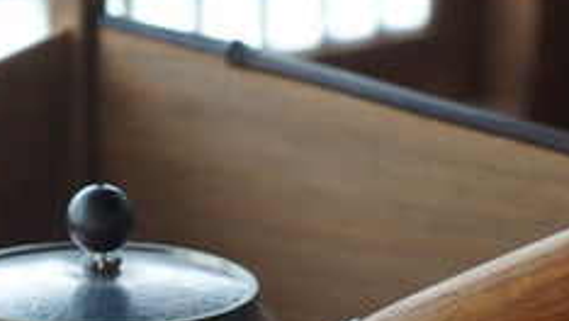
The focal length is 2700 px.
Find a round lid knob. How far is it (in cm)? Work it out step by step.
Location: (100, 224)
Opposite edges: (98, 186), (103, 273)
Size in pixels = sqrt((103 - 98)^2 + (273 - 186)^2) = 87 px
Physical size: about 1.8 cm
Depth = focal length * physical size / size in pixels = 2700 * 1.8 / 87 = 55.9 cm
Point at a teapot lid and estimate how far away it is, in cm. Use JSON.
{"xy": [100, 276], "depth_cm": 54.8}
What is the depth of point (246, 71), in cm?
69.2
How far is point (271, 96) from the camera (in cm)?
69.0
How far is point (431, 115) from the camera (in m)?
0.66
